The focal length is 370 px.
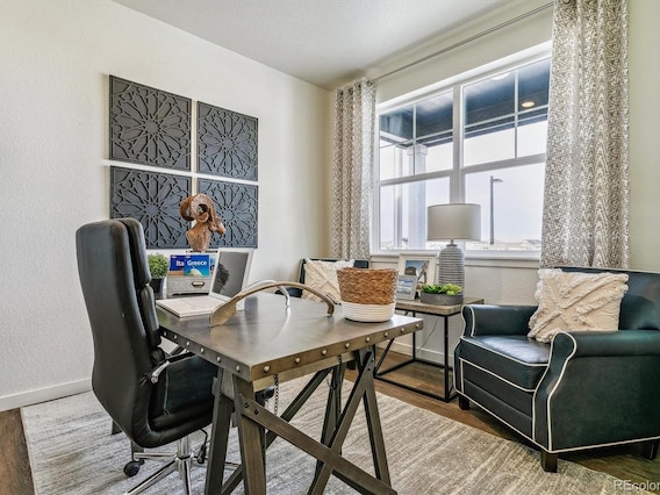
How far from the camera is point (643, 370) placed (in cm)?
174

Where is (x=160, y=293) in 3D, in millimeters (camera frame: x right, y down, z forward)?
(-835, 226, 1798)

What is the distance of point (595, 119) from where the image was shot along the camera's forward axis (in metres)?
2.32

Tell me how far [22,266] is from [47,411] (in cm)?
91

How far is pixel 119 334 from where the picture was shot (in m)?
1.12

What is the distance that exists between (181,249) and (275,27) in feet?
6.37

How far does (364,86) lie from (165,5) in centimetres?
183

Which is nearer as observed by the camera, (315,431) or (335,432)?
(335,432)

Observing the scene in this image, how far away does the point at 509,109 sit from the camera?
300 centimetres

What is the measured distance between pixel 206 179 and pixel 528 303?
107 inches

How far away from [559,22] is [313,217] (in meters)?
2.58

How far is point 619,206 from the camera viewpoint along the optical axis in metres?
2.26

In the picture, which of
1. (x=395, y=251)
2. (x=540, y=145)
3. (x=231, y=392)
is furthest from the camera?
(x=395, y=251)

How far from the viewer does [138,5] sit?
2.67 m

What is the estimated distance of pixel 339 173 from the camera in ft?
12.7

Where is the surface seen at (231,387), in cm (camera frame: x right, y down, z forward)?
(-28, 39, 103)

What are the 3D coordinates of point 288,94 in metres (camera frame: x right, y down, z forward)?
(-0.43, -1.58, 3.82)

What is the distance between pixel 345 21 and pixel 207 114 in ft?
4.43

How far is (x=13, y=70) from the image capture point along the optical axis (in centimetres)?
223

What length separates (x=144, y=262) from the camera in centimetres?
110

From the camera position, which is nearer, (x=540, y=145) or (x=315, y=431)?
(x=315, y=431)

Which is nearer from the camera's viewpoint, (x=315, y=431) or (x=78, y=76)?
(x=315, y=431)

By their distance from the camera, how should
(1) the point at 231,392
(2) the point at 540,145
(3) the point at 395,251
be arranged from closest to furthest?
(1) the point at 231,392 → (2) the point at 540,145 → (3) the point at 395,251
